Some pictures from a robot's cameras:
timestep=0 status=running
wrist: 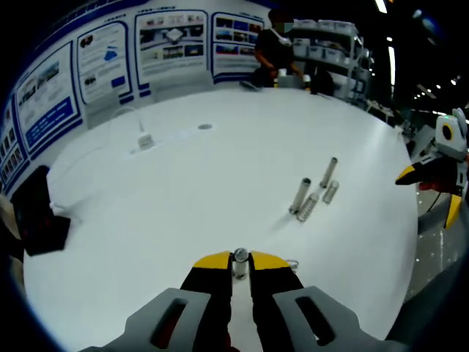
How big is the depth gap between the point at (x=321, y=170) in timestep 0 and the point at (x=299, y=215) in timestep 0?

Roughly 0.081 m.

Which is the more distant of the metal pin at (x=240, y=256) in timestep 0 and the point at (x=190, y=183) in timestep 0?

The point at (x=190, y=183) in timestep 0 is deeper.

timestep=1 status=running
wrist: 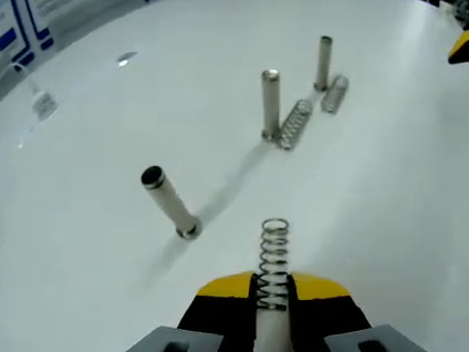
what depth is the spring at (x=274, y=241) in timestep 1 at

The camera is 0.133 m from the spring at (x=274, y=241) in timestep 1.

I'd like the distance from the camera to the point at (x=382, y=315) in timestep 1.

Close to 0.094 m.

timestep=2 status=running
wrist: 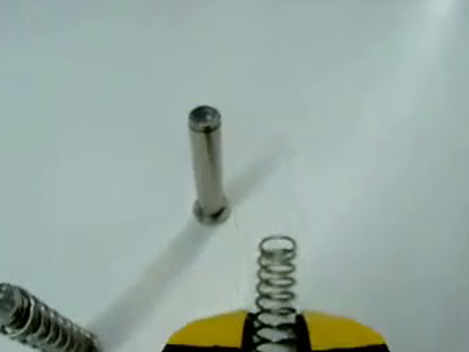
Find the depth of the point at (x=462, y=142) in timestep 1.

About 0.150 m from the camera.

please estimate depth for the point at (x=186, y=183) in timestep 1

Roughly 0.168 m from the viewpoint.

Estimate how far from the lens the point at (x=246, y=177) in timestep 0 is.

0.257 m.

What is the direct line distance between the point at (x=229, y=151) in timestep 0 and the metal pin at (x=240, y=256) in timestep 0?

Looks like 0.241 m.

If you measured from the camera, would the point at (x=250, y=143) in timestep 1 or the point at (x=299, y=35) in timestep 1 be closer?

The nearer one is the point at (x=250, y=143) in timestep 1.

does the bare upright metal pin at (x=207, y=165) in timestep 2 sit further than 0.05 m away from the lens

Yep.

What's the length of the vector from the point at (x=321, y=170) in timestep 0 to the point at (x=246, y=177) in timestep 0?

Close to 0.155 m.

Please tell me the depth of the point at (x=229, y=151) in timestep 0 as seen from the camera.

That's 0.318 m.

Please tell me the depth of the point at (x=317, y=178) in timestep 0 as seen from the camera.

Roughly 0.259 m.

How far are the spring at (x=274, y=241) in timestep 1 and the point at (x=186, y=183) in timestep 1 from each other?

It comes to 0.075 m.

